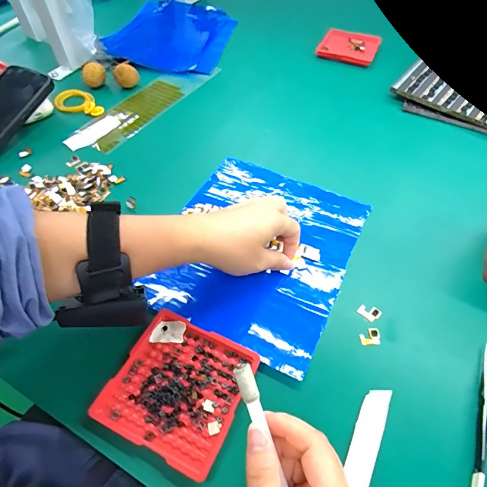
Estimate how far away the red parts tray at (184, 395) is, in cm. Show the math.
Edge pixels: (232, 340), (169, 466)
True span: about 11.2 cm
Span in the image = sqrt((232 - 169)^2 + (466 - 340)^2) = 141 px
Focal length: about 350 px
Distance = focal length * true span / span in the image = 350 * 11.2 / 141 = 27.8 cm
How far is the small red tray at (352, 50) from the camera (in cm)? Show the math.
Edge pixels: (320, 42), (375, 54)
True span: about 10.6 cm
Span in the image = sqrt((375 - 320)^2 + (54 - 42)^2) = 56 px
Distance = focal length * true span / span in the image = 350 * 10.6 / 56 = 66.2 cm
